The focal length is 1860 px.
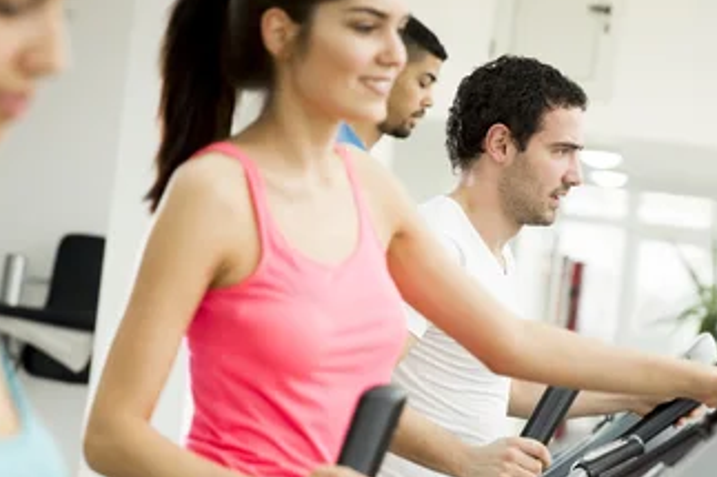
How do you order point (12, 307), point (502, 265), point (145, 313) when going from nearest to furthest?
1. point (145, 313)
2. point (502, 265)
3. point (12, 307)

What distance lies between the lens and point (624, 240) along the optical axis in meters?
10.8

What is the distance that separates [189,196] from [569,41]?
7.78 meters

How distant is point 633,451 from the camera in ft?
6.22

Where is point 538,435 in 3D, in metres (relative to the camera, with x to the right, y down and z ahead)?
(0.22, 0.24, 2.29)

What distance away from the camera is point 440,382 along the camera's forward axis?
272 cm

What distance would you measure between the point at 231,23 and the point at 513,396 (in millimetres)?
1354

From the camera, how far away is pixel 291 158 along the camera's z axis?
1848 mm

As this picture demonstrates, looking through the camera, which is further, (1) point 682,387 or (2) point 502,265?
(2) point 502,265

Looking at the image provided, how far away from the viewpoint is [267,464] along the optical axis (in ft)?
5.60

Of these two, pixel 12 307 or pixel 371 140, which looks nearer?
pixel 371 140

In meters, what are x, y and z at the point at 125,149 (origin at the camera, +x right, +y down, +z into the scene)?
(-0.55, -0.21, 4.37)

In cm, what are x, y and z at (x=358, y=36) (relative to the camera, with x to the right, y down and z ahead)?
(0, -21, 190)

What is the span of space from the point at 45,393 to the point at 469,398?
166 inches

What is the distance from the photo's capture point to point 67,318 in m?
6.32

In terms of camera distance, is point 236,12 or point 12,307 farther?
point 12,307

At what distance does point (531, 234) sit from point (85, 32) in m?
3.93

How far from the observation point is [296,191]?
181cm

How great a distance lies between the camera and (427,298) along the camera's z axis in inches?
77.8

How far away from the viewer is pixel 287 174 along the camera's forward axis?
182cm

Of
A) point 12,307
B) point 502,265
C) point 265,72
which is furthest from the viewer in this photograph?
point 12,307

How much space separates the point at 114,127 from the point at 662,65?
3652 mm

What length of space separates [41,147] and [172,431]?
285 cm
